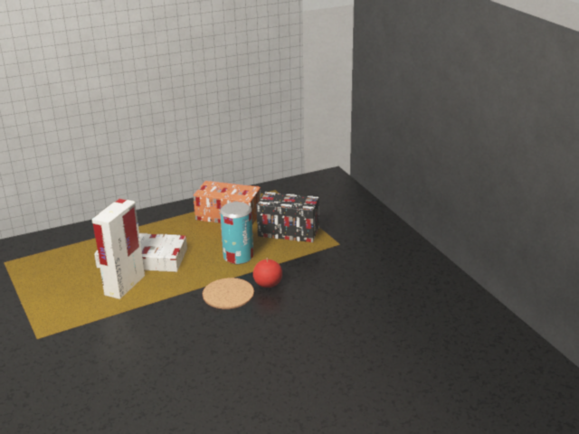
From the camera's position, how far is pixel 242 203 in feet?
5.450

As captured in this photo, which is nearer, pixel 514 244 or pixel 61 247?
pixel 514 244

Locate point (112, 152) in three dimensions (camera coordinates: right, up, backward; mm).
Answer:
(-472, 172, -2078)

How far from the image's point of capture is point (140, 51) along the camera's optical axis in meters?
1.988

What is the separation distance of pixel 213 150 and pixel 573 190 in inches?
44.02

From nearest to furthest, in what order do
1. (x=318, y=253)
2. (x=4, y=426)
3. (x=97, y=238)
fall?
(x=4, y=426), (x=97, y=238), (x=318, y=253)

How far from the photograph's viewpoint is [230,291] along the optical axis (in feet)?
5.193

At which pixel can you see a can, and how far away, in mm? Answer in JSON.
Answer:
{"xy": [237, 232], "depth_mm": 1636}

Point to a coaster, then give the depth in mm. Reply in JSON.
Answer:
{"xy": [228, 293], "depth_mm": 1577}

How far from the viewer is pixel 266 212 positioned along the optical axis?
1.743 m

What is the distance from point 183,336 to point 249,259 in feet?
0.914

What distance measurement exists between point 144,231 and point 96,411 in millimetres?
595

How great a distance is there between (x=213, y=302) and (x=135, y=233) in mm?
214

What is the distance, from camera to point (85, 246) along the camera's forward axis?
175.6 centimetres

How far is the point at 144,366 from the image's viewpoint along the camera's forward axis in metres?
1.391

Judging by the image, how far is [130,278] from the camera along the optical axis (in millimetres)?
1596

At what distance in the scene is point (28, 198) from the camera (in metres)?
2.038

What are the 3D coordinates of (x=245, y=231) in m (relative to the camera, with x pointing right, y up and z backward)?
(-0.092, -0.030, -1.641)

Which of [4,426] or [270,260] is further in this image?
[270,260]
